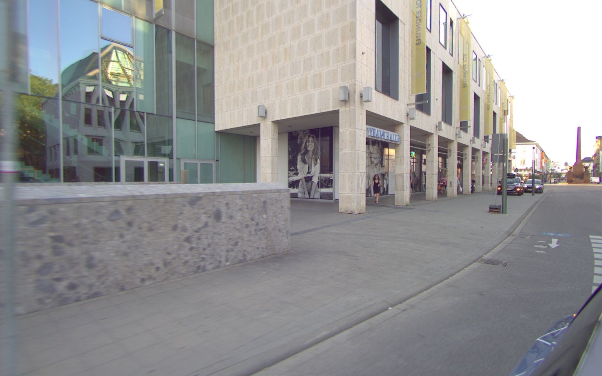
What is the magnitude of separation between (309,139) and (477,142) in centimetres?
1966

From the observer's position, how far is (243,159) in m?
20.7

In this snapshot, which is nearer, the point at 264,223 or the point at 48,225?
the point at 48,225

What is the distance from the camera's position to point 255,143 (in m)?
21.4

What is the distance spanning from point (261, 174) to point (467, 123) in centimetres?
1706

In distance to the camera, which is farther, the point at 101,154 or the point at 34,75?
the point at 101,154

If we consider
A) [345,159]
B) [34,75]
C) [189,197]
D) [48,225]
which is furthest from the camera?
[345,159]

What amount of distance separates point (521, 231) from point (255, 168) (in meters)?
15.6

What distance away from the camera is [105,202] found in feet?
13.0

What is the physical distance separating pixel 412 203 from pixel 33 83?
16577 mm

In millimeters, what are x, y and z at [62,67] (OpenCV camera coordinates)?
(-1895, -906, 2515)

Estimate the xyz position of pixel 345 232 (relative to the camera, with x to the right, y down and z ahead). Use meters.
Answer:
(1.31, 1.26, 8.42)

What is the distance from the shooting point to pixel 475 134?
27.7 metres

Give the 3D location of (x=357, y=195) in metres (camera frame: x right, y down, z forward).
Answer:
(2.49, 0.42, 12.69)

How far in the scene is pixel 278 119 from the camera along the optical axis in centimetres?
1593

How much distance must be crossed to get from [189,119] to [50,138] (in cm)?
3987

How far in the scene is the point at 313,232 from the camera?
835 cm

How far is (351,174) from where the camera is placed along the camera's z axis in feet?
41.9

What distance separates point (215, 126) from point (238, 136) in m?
1.92

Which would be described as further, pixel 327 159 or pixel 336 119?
pixel 327 159

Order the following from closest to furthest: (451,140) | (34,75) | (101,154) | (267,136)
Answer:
1. (34,75)
2. (267,136)
3. (451,140)
4. (101,154)

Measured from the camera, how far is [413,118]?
1701 centimetres

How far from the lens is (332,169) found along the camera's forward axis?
17.4m
